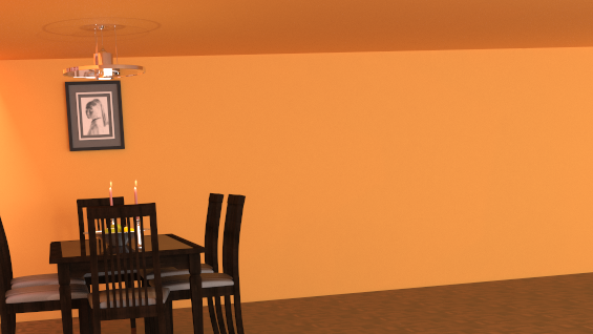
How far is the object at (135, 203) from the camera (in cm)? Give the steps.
Edges: (134, 182), (140, 241)
True size ≈ 28.2 cm
Apparent size = √((140 - 134)² + (241 - 182)²) = 59 px
Focal length ≈ 930 px
Depth = focal length · true size / apparent size = 930 · 28.2 / 59 = 444.5 cm
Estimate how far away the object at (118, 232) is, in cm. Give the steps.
Edges: (80, 232), (145, 244)
True size ≈ 33.1 cm
Apparent size = √((145 - 80)² + (244 - 232)²) = 66 px
Depth = focal length · true size / apparent size = 930 · 33.1 / 66 = 466.4 cm
